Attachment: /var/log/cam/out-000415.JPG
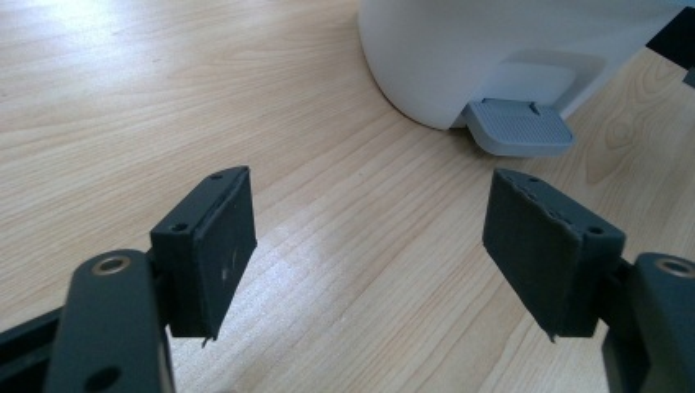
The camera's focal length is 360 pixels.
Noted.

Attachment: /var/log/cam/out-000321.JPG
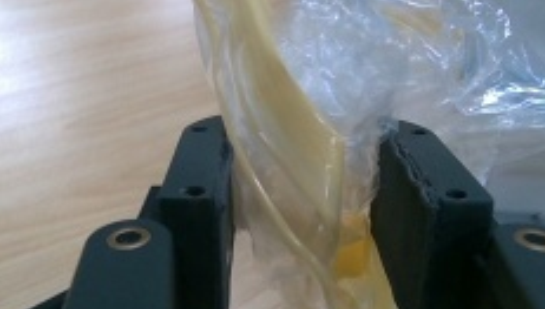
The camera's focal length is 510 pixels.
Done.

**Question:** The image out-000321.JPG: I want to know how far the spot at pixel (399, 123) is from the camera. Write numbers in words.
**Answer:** eleven centimetres

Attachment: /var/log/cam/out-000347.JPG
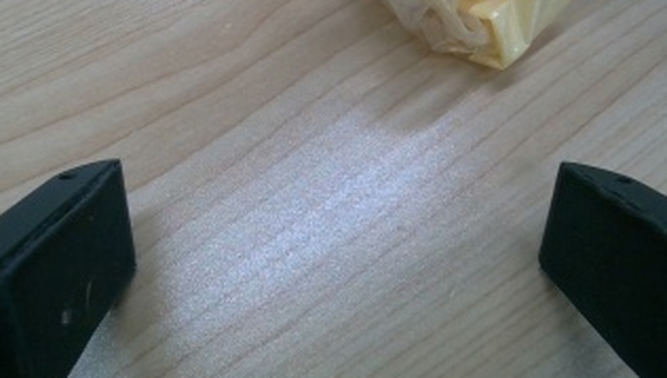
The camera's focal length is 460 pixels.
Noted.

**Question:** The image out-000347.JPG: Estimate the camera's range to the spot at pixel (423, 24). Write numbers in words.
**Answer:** twelve centimetres

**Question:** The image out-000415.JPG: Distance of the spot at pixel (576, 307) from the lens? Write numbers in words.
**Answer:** eight centimetres

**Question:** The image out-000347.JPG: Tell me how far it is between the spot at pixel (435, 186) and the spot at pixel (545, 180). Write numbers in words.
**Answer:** three centimetres

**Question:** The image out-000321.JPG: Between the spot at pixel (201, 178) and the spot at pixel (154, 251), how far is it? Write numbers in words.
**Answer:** two centimetres

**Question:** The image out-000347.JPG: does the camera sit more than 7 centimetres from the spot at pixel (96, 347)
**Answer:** yes

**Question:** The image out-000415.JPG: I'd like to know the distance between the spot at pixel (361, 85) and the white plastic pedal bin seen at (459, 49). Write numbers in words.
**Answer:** eight centimetres

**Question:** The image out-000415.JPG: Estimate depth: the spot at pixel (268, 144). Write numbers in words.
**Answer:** twenty-one centimetres

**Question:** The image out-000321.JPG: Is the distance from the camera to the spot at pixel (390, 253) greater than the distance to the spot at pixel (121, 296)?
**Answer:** yes

